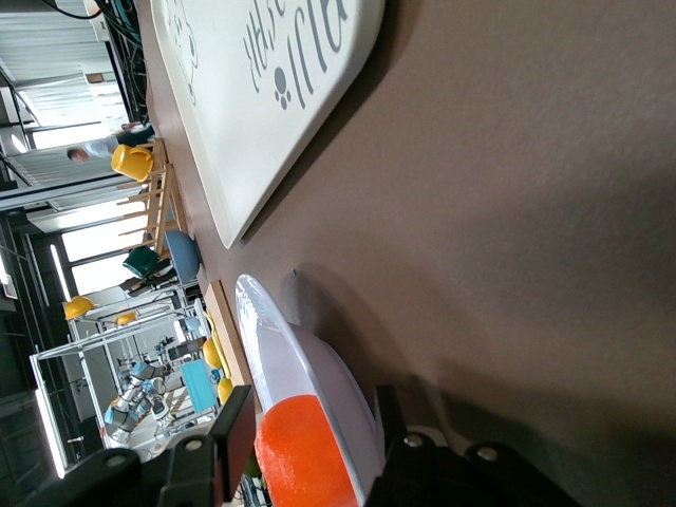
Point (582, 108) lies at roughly 0.076 m from the camera.
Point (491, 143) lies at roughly 0.097 m from the camera.
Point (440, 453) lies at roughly 0.114 m from the camera.
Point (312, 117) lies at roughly 0.154 m from the camera.
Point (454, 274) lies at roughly 0.125 m from the camera.
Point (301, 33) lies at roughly 0.162 m from the camera.
